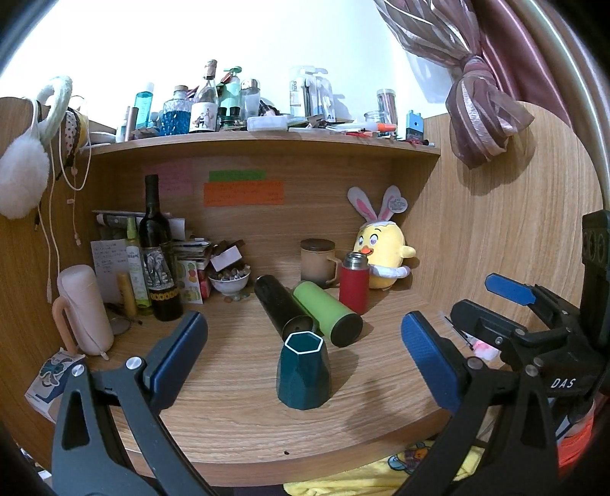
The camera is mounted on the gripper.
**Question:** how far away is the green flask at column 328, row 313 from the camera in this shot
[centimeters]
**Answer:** 38.7 cm from the camera.

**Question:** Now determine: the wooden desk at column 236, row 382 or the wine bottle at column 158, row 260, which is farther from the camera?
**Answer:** I'd go with the wine bottle.

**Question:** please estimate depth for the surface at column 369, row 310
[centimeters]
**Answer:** It's roughly 50.2 cm from the lens.

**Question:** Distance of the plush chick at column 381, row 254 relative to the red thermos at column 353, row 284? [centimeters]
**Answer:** They're about 14.1 cm apart.

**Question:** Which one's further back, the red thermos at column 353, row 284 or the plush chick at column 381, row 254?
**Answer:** The farther one is the plush chick.

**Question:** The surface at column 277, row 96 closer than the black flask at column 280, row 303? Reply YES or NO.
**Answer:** NO

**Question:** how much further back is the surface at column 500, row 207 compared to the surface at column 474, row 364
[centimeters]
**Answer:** Looks like 24.2 cm.

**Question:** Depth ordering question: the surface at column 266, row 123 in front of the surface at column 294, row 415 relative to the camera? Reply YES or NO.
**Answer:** NO

